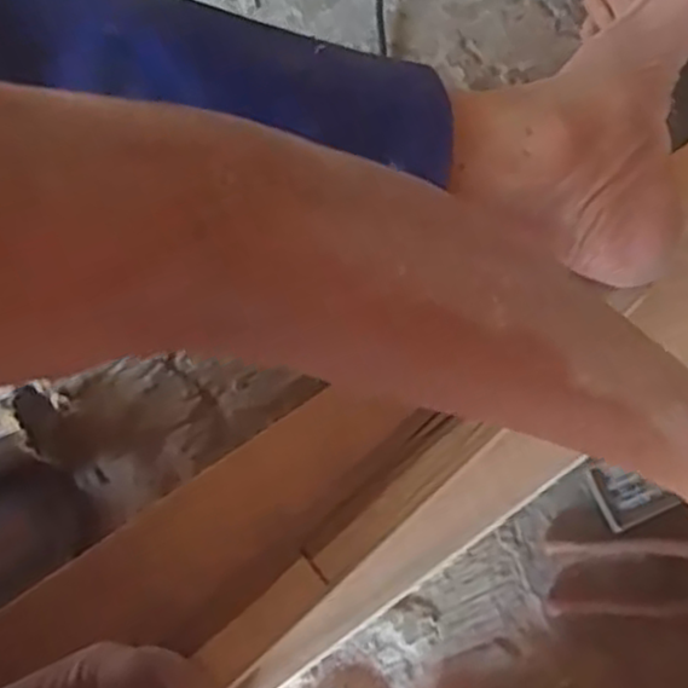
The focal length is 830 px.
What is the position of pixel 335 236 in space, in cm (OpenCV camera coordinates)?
(-0.2, -3.1, 23.5)

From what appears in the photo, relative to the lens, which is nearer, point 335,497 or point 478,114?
point 478,114

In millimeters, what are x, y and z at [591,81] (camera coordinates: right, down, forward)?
(131, -139, 418)

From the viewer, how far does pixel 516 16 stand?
64.5cm

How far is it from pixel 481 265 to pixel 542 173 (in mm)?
176

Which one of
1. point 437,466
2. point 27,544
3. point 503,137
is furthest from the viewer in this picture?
point 27,544

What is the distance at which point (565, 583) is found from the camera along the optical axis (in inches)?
20.49

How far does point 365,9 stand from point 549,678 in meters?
0.503

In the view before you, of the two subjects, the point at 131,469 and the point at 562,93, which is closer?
the point at 562,93

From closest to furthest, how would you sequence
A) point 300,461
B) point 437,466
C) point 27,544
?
1. point 437,466
2. point 300,461
3. point 27,544

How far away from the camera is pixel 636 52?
1.396ft

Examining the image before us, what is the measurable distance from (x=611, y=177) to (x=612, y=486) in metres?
0.200

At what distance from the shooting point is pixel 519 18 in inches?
25.39

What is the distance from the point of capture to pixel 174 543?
1.639 ft

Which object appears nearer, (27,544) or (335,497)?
(335,497)

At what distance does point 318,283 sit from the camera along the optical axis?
0.239 m

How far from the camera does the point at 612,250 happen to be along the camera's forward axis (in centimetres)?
42.2

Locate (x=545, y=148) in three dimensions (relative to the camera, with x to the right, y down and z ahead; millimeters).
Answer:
(103, -100, 408)

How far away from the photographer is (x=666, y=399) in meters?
0.291

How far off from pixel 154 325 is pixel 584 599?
14.76 inches

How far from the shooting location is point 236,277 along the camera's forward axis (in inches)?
9.00

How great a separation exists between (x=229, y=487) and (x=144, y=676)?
10.8 cm

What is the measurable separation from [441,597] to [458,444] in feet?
0.413
